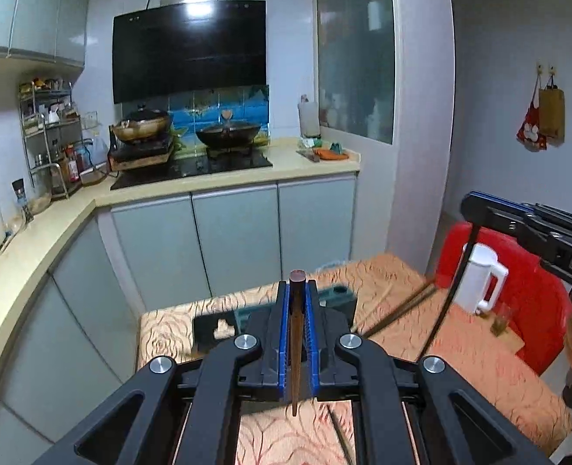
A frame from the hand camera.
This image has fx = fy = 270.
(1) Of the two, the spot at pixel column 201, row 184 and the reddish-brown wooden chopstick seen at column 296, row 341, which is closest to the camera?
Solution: reddish-brown wooden chopstick seen at column 296, row 341
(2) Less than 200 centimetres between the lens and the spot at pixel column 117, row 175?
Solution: Yes
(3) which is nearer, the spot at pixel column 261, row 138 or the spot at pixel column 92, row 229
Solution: spot at pixel column 92, row 229
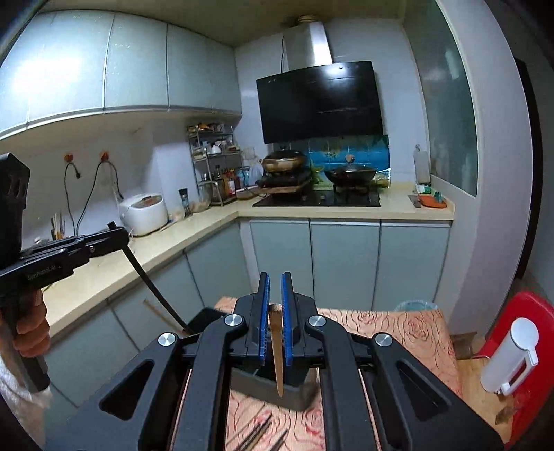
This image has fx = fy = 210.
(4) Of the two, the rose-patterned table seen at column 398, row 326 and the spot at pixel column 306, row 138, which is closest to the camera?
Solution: rose-patterned table seen at column 398, row 326
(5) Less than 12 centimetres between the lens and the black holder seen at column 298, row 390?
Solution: No
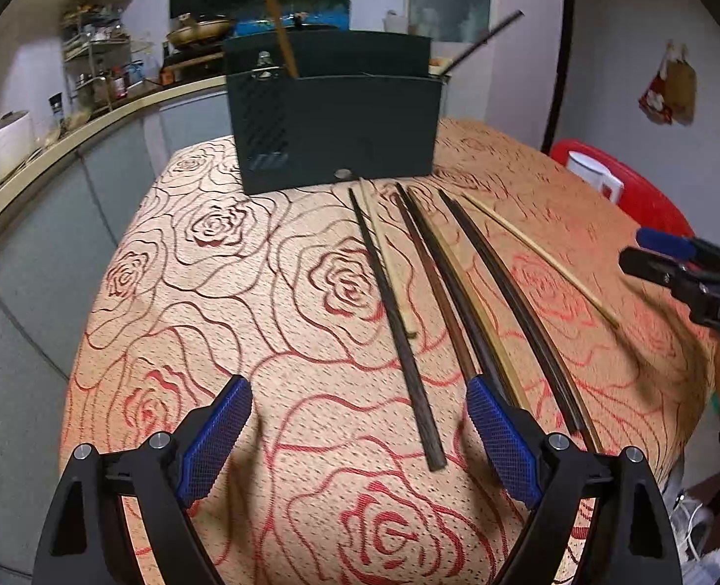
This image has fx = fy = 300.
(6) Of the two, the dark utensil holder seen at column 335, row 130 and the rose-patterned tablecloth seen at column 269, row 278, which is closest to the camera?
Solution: rose-patterned tablecloth
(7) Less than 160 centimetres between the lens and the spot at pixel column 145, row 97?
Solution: Yes
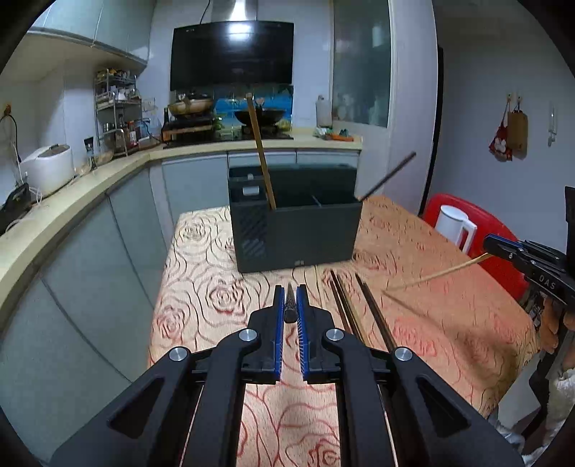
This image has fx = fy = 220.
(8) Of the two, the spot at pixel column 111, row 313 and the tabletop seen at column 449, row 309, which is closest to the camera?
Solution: tabletop seen at column 449, row 309
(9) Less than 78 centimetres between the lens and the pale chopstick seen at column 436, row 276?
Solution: Yes
